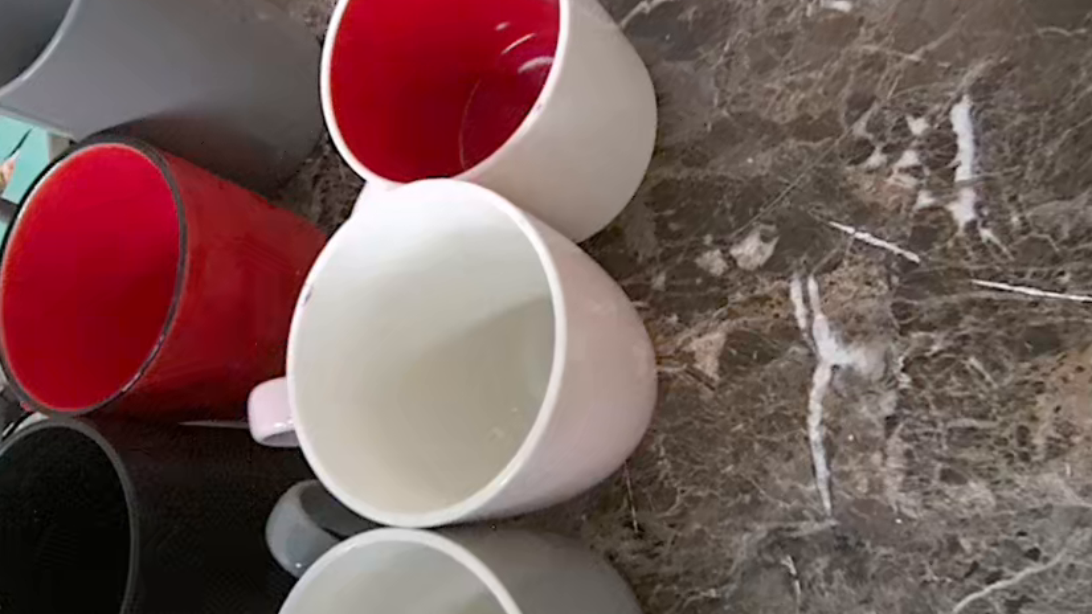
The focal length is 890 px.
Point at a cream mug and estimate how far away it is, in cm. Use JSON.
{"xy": [457, 350], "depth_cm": 27.2}
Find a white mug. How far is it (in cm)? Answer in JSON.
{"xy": [596, 118], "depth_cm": 26.8}
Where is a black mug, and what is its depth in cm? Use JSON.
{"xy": [99, 572], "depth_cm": 31.7}
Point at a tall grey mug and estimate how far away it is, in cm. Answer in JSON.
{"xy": [126, 19], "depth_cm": 28.6}
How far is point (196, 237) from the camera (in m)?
0.283
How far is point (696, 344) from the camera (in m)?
0.300
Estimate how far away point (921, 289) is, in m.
0.276
